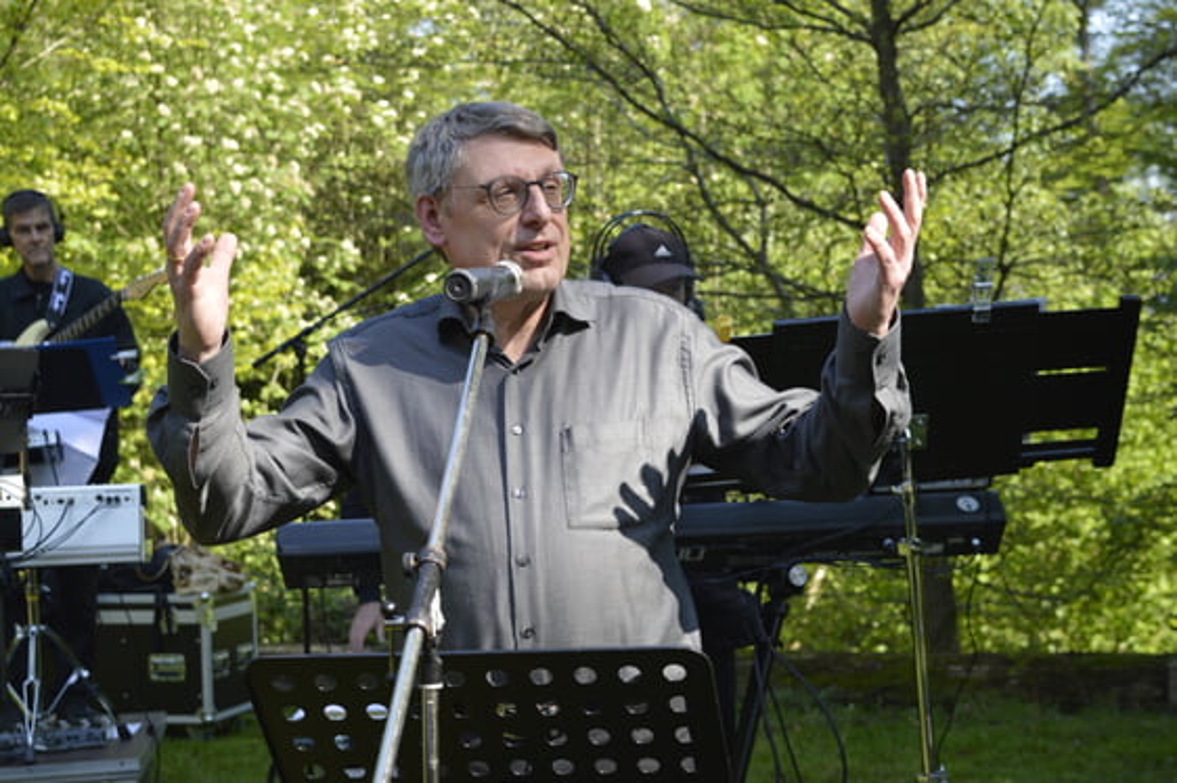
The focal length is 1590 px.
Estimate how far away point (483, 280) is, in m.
2.396
